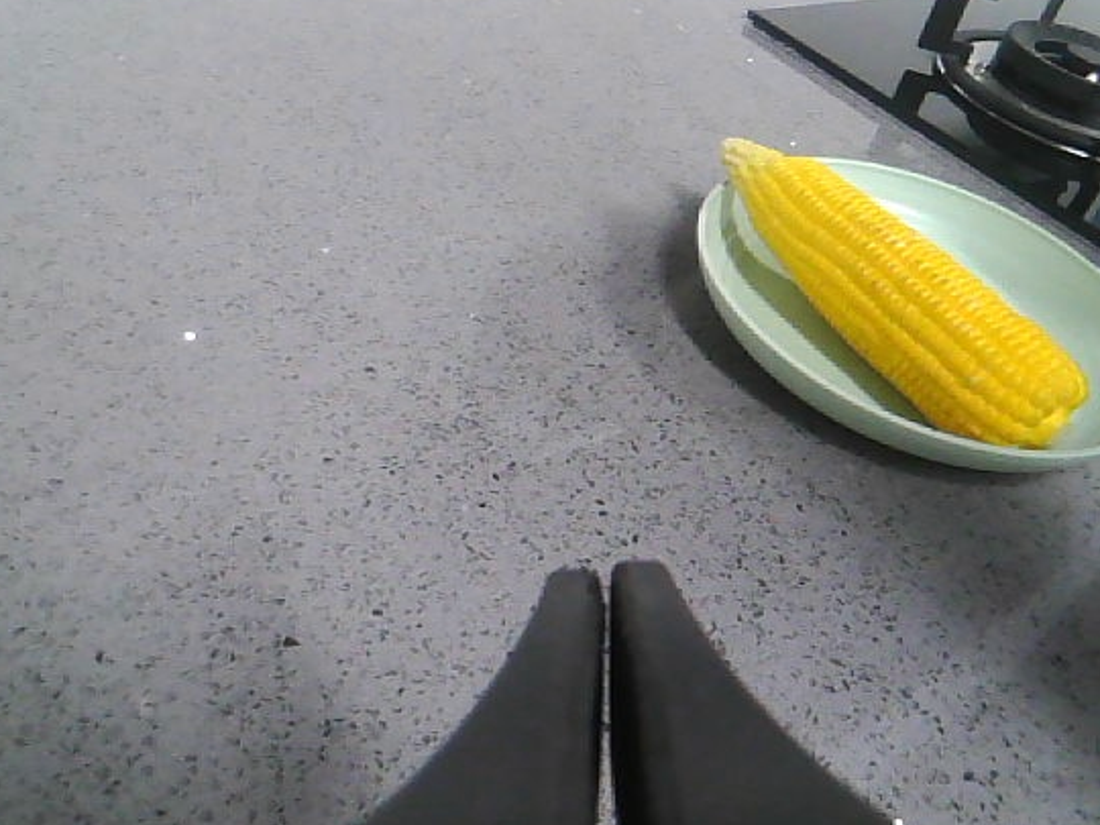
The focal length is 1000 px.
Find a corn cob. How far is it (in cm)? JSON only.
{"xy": [968, 359], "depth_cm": 35.1}
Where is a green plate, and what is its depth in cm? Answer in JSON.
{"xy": [1031, 267], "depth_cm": 46.9}
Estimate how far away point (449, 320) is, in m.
0.372
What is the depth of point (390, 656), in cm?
26.5
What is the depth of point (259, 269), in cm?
37.6
